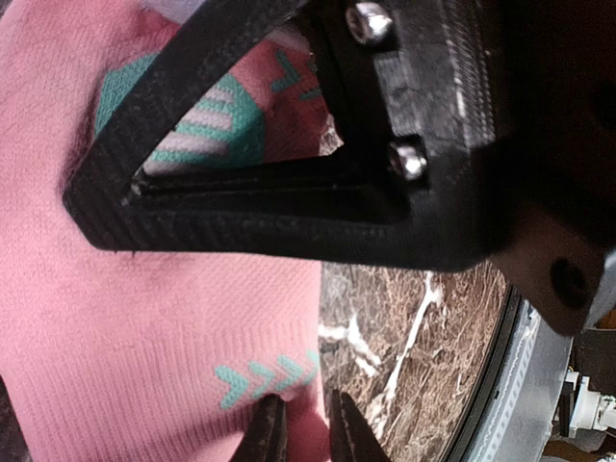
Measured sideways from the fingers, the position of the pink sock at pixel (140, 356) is 4 centimeters to the left.
